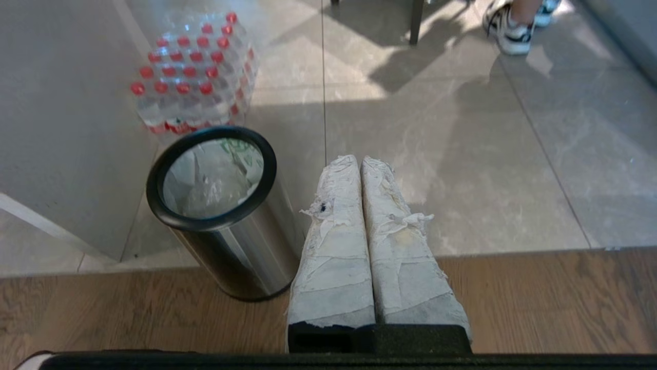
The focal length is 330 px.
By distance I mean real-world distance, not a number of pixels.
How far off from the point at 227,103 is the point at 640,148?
116.0 centimetres

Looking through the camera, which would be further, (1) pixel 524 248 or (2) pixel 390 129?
(2) pixel 390 129

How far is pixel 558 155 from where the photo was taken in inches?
35.93

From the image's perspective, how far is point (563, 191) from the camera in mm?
852

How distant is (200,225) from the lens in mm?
468

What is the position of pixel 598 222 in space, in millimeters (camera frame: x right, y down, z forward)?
(661, 87, 804)

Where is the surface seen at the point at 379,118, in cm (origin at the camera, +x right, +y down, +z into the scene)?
(15.2, -21.1, 102.7)

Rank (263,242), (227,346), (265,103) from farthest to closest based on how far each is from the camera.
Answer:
(265,103), (227,346), (263,242)

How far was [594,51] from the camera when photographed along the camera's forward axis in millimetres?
1149

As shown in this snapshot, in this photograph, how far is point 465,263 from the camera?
2.516 feet

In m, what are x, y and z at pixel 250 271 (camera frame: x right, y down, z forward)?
(-0.144, 0.153, 0.601)

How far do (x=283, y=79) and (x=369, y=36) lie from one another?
0.393m

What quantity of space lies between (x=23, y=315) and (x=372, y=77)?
1147mm

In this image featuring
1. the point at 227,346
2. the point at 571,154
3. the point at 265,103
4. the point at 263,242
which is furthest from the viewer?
the point at 265,103

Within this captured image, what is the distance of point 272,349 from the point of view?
68.9cm

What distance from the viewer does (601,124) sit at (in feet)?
3.175

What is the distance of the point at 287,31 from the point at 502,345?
49.26 inches

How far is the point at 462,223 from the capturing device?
819 mm

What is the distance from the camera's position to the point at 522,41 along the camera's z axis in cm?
112.4

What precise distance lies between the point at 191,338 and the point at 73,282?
13.58 inches

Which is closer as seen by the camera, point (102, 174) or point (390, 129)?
point (102, 174)

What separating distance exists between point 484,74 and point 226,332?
43.17 inches

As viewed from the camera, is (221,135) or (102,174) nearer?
(221,135)
